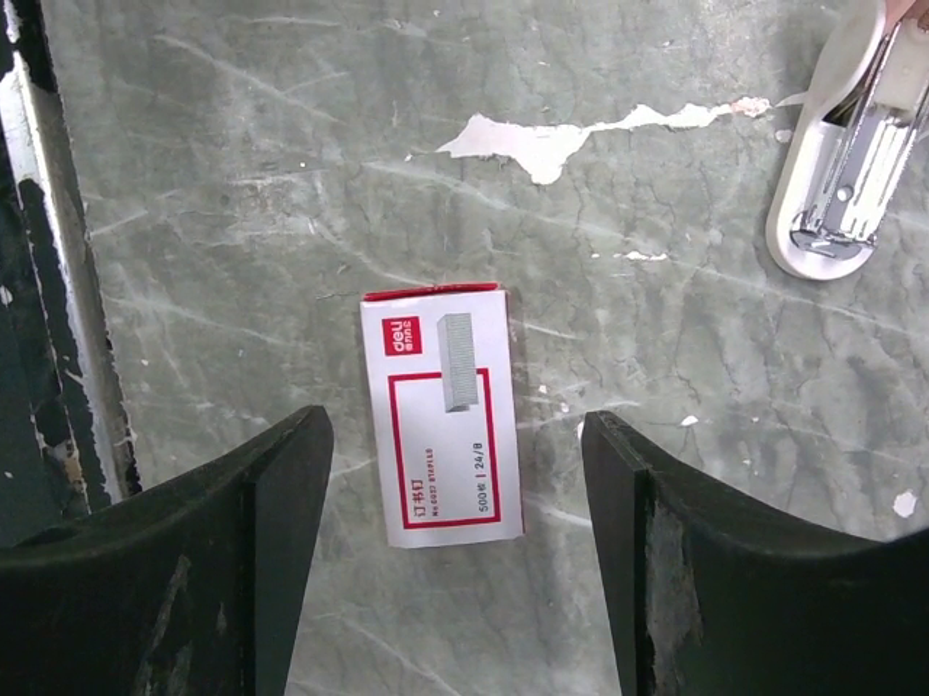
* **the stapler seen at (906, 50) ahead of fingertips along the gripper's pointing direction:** 6.3 centimetres
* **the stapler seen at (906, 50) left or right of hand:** right
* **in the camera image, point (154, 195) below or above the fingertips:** above
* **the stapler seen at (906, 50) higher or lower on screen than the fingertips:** higher
